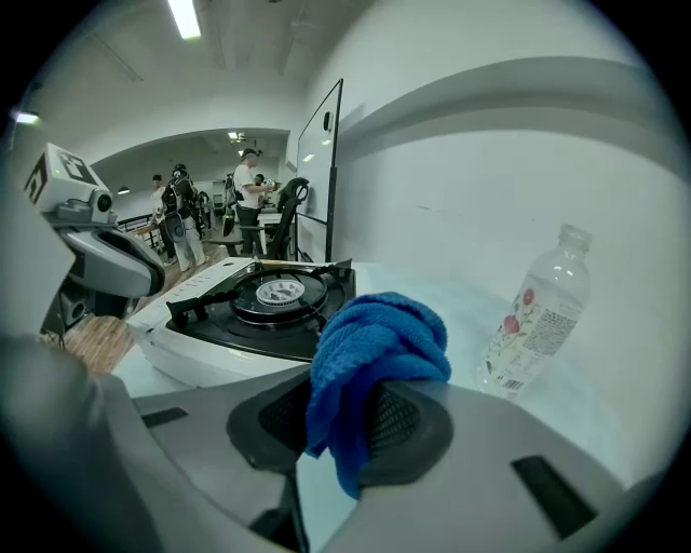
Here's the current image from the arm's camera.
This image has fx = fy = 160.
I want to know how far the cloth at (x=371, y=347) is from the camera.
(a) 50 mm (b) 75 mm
(b) 75 mm
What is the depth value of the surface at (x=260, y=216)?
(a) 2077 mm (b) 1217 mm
(a) 2077 mm
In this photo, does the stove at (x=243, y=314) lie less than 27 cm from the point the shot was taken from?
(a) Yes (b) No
(a) Yes
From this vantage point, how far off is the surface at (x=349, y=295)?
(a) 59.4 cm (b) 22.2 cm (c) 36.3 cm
(b) 22.2 cm
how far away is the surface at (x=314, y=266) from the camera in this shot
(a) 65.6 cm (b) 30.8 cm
(b) 30.8 cm
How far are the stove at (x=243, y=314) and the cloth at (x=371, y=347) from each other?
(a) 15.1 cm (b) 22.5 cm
(a) 15.1 cm
